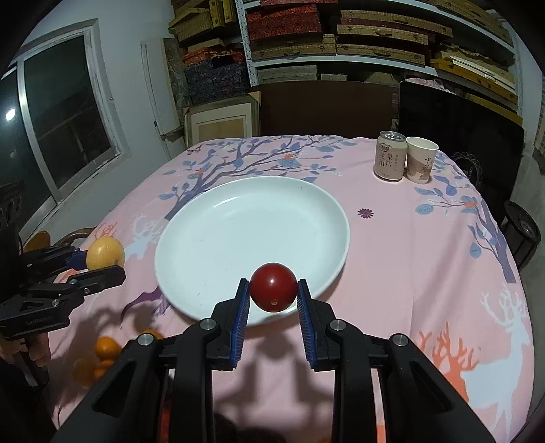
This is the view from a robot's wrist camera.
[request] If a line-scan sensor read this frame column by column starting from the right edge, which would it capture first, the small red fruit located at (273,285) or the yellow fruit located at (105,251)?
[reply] the small red fruit
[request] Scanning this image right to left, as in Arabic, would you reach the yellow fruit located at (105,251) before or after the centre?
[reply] after
